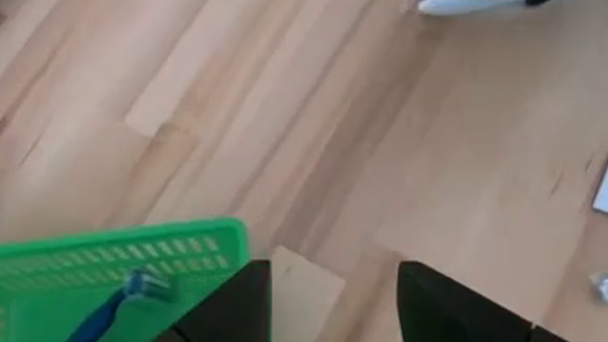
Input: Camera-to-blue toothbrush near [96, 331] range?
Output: The blue toothbrush near [96, 331] appears at a camera distance of 24.3 cm.
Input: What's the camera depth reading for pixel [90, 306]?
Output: Seen from the camera, pixel [90, 306] lies at a depth of 26.5 cm.
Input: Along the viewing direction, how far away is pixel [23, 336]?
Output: Seen from the camera, pixel [23, 336] lies at a depth of 26.1 cm.
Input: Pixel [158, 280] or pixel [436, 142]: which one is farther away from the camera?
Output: Of pixel [158, 280] and pixel [436, 142], the camera is farther from pixel [436, 142].
